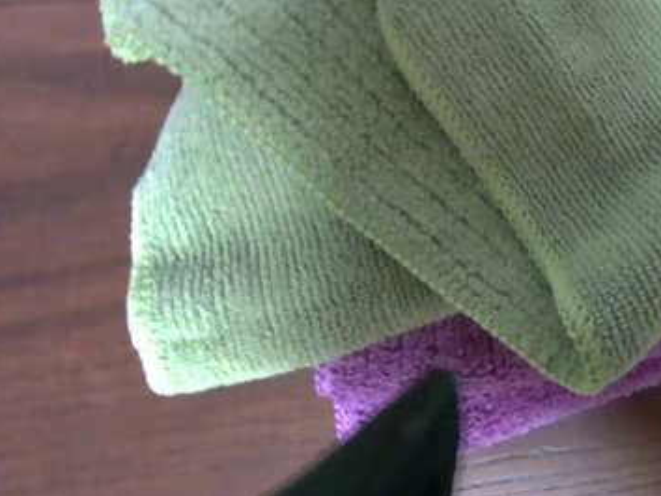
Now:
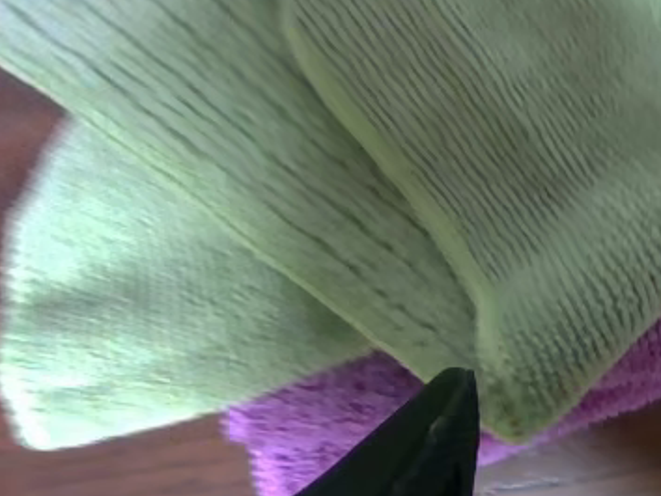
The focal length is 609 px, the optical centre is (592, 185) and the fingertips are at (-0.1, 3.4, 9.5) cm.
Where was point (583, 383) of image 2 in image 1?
[650, 339]
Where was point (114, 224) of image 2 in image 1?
[221, 197]
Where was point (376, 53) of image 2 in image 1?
[462, 48]
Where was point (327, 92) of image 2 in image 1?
[417, 82]
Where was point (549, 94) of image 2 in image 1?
[612, 88]
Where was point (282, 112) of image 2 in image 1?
[377, 100]
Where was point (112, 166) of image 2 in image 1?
[221, 146]
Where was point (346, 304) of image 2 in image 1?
[430, 272]
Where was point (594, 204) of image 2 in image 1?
[652, 186]
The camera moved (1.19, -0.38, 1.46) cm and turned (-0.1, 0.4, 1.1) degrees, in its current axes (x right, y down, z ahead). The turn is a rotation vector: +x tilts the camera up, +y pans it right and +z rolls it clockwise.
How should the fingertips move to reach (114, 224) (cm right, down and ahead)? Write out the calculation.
Same point in image 1: (221, 197)
Lens distortion: small
With the camera's turn undone = (221, 197) rotated by (0.1, -0.4, -1.1) degrees = (215, 203)
Disparity in x = 215 - 114 = 101 px
Pixels from centre = 215 - 592 = -377 px
Depth = (focal length * move right - pixels from centre * move ahead) / disparity = (609 * 1.19 - (-377) * 1.46) / 101 = (724.71 - (-550.42)) / 101 = 1275.13 / 101 = 12.6 cm
Right of the camera = (x - centre x) * depth / focal length = (114 - 592) * 12.6 / 609 = -9.9 cm
Down from the camera = (y - centre y) * depth / focal length = (224 - 185) * 12.6 / 609 = 0.8 cm
From the fingertips = (right, down, depth) - fingertips = (-9.9, 0.8, 12.6) - (-0.1, 3.4, 9.5) = (-9.8, -2.6, 3.1) cm
Between the fingers? no
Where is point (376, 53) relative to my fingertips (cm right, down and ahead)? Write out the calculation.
Same point in image 1: (462, 48)
Lens distortion: small
With the camera's turn undone = (462, 48) rotated by (0.1, -0.4, -1.1) degrees = (455, 49)
Disparity in x = 455 - 376 = 79 px
Pixels from centre = 455 - 592 = -137 px
Depth = (focal length * move right - pixels from centre * move ahead) / disparity = (609 * 1.19 - (-137) * 1.46) / 79 = (724.71 - (-200.02)) / 79 = 924.73 / 79 = 11.7 cm
Right of the camera = (x - centre x) * depth / focal length = (376 - 592) * 11.7 / 609 = -4.1 cm
Down from the camera = (y - centre y) * depth / focal length = (53 - 185) * 11.7 / 609 = -2.5 cm
From the fingertips = (right, down, depth) - fingertips = (-4.1, -2.5, 11.7) - (-0.1, 3.4, 9.5) = (-4.0, -5.9, 2.2) cm
Between the fingers? no
